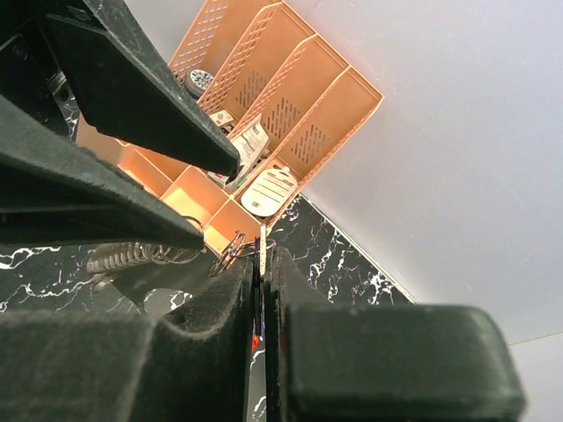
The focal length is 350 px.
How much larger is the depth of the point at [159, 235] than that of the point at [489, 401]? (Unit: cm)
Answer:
10.3 centimetres.
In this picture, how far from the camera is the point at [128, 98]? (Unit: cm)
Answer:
14.1 centimetres.
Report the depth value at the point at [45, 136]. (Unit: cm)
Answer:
10.0 centimetres.
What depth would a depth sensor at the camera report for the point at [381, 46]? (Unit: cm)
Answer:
60.4 centimetres.
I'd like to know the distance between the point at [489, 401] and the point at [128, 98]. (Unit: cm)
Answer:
15.0 centimetres.
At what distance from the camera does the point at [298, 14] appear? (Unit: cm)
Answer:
63.7 centimetres.
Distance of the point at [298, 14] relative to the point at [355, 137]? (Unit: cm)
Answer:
24.9 centimetres.
